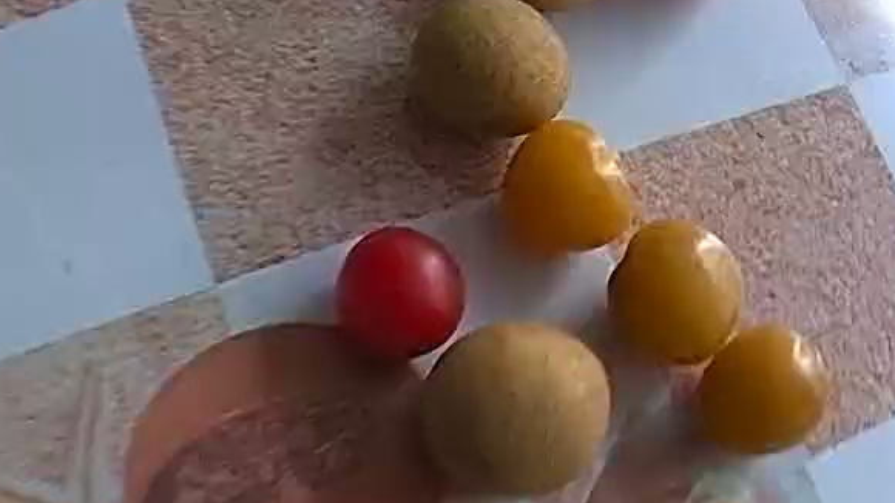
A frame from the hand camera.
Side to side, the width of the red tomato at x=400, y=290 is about 2.0 cm.
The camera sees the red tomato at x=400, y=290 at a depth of 14.3 cm.
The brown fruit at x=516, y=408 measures 2.9 cm across.
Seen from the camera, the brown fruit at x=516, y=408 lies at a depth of 13.3 cm.
